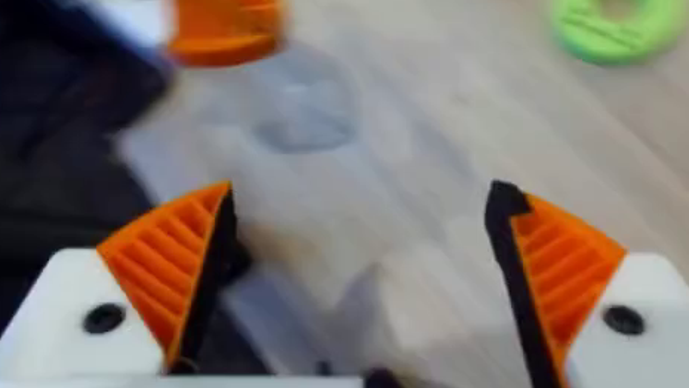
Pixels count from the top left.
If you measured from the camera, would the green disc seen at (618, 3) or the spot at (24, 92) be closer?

The green disc seen at (618, 3).

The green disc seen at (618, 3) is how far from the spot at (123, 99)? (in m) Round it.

~0.41 metres.

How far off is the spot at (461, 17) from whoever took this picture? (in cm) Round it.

~43 centimetres.

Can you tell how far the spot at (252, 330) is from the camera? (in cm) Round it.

~43 centimetres.

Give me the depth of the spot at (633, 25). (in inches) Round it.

~15 inches.

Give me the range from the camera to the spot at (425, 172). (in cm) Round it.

~42 centimetres.

